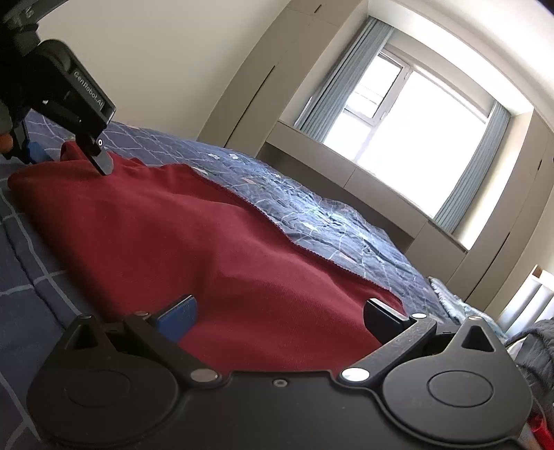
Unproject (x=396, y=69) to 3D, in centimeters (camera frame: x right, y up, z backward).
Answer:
(121.8, 174.9, -208.5)

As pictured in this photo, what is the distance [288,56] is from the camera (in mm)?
1701

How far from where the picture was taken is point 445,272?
174.2cm

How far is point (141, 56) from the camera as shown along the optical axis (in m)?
0.991

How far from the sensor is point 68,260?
114 mm

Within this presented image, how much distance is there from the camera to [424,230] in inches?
68.48

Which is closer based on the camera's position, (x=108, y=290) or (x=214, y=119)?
(x=108, y=290)

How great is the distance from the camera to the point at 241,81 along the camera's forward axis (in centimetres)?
182.1

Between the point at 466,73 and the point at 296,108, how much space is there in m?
1.931

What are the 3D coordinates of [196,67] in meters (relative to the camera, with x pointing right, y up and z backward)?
(-0.570, 1.148, -1.412)

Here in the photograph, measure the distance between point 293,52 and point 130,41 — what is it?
4.251 feet

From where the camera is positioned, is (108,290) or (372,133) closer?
(108,290)

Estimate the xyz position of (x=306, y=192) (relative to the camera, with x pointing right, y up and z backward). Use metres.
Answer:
(0.128, 0.213, -1.226)

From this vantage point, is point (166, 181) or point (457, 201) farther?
point (457, 201)

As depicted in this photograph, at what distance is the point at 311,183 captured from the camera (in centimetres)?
203.1

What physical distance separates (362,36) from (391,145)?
117.9 cm

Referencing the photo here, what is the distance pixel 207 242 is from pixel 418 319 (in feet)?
0.544

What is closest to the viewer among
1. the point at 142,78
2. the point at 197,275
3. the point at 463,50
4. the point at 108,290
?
the point at 108,290

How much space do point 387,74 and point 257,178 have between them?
2.320 metres

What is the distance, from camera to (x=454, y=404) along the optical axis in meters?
0.038

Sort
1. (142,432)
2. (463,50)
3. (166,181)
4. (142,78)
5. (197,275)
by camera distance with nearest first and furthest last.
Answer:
1. (142,432)
2. (197,275)
3. (166,181)
4. (142,78)
5. (463,50)

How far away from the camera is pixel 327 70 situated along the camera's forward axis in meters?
1.998

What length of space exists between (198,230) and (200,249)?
1.02 inches
